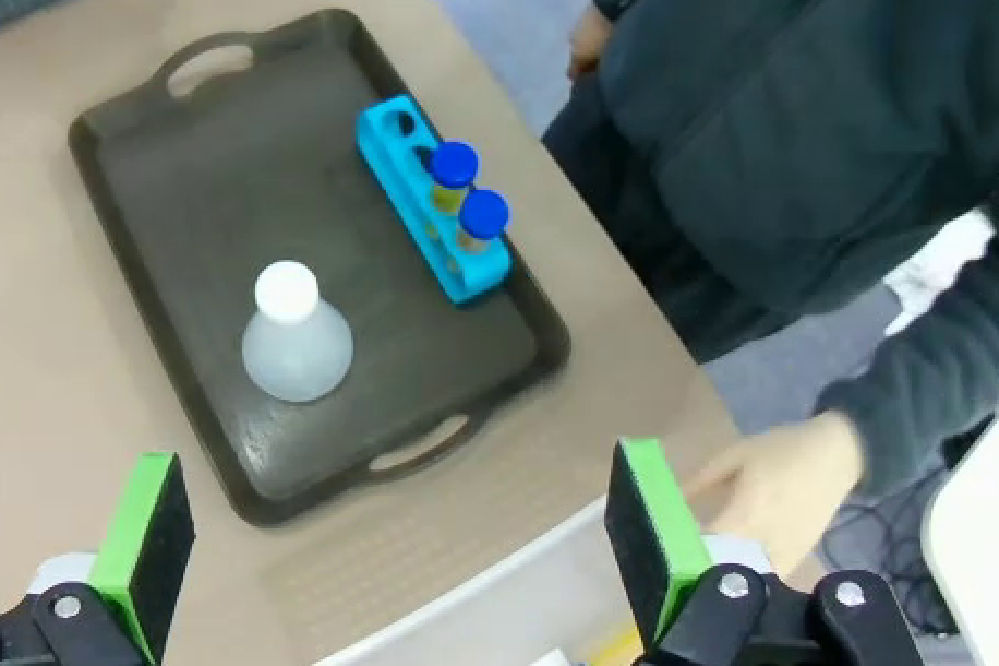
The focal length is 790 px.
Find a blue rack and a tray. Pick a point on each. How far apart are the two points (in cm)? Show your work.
Blue rack: pixel (398, 143), depth ≈ 62.3 cm
Tray: pixel (223, 175), depth ≈ 67.0 cm
Offset across the image ≈ 15.0 cm
Depth offset = 67.0 - 62.3 = 4.7 cm
Straight-line distance = √(offset across the image² + depth offset²) = √(15.0² + 4.7²) = 15.7 cm
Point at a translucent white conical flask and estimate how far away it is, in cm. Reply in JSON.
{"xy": [295, 346], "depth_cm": 52.3}
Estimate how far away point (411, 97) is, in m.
0.658
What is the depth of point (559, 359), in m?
0.591
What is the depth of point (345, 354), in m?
0.581
